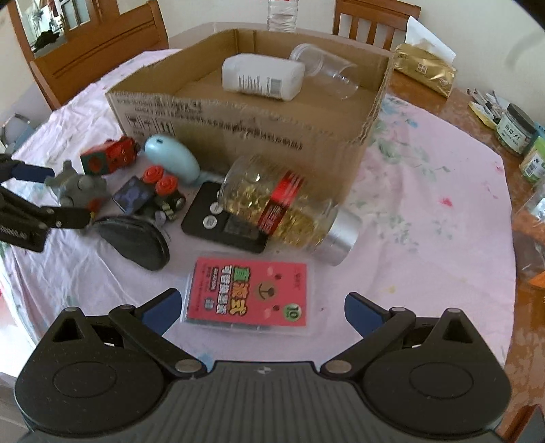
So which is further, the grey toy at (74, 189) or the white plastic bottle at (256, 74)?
the white plastic bottle
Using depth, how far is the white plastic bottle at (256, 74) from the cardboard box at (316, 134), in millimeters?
157 mm
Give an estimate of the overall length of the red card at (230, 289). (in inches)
3.0 in
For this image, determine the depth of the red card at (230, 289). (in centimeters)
16.5 cm
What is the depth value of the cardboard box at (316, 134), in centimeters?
14.2 cm
